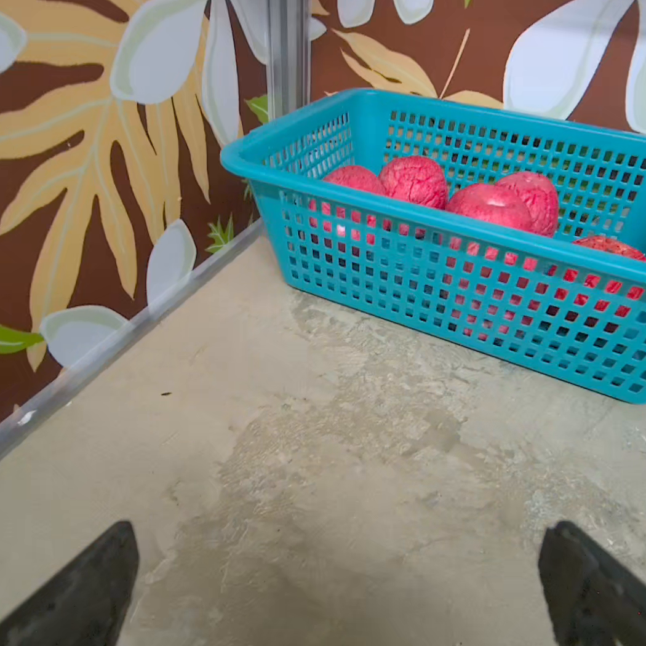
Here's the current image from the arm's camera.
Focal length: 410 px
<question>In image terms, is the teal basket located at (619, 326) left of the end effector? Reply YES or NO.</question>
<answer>NO</answer>
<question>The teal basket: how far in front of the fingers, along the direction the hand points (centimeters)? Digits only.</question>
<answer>14.5</answer>
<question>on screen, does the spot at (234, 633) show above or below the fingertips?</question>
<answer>below</answer>
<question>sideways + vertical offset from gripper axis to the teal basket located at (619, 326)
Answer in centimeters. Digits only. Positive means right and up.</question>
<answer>15.7, -2.5</answer>
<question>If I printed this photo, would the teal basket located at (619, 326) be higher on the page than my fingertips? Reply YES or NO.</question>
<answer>YES</answer>
